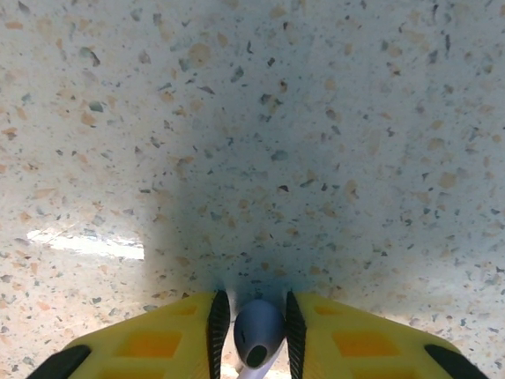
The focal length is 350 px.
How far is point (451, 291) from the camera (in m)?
0.095
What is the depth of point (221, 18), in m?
0.071
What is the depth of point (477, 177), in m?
0.084
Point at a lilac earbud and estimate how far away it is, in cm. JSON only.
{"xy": [260, 330], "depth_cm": 8.3}
